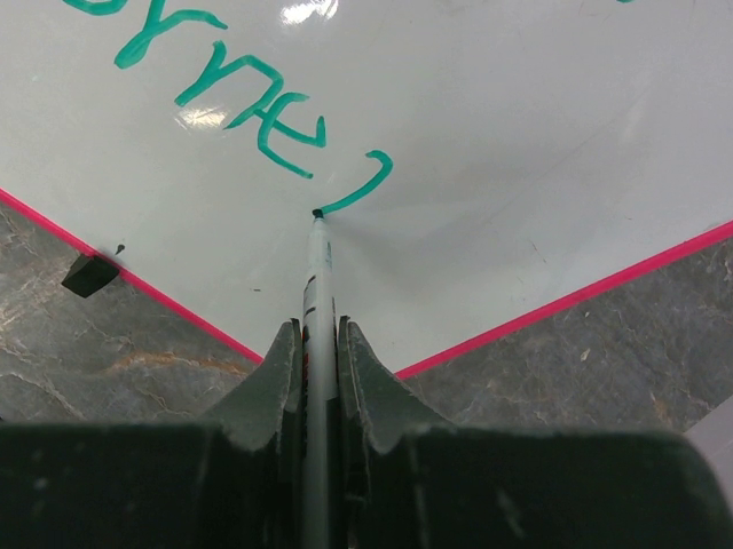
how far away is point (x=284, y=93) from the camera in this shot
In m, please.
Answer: 0.150 m.
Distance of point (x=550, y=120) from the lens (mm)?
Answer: 148 mm.
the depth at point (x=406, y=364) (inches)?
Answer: 9.4 in.
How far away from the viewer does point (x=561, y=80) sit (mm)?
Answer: 140 mm.
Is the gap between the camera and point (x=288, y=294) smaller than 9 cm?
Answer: No.
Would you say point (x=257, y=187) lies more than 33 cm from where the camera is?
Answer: No.
